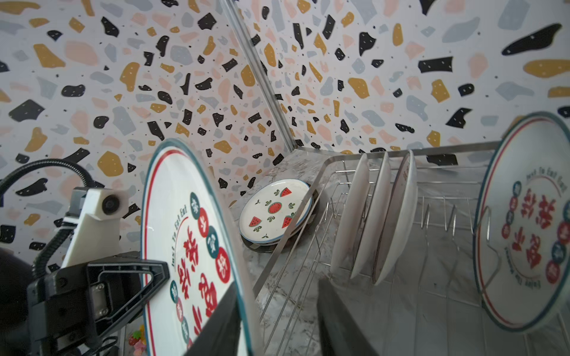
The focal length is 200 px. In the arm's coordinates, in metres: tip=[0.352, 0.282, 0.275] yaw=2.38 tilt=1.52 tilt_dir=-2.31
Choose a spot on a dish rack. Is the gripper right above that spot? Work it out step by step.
Dish rack: pixel (418, 314)
Where the gripper would land: (278, 290)
Offset right in the picture: about 0.096 m
Offset up in the picture: about 0.088 m (as if seen from straight overhead; perspective puts the point's pixel below the landing spot)
Picture right, in the arm's axes = (cos(yaw), sin(yaw)) = (cos(2.38), sin(2.38)) = (-0.724, 0.690)
Picture up, in the arm's axes = (-sin(yaw), cos(yaw)) = (-0.690, -0.724)
Move = offset right * picture right + offset up * picture up = 0.096 * (-0.724, 0.690) + 0.088 * (-0.690, -0.724) = (-0.130, 0.003) m
Goal = tip + move = (0.352, 0.282) + (-0.130, 0.003) = (0.222, 0.285) m
Distance to move = sqrt((-0.130)^2 + 0.003^2) = 0.130 m
Lined up (within 0.02 m)? 0.130 >= 0.02, so no
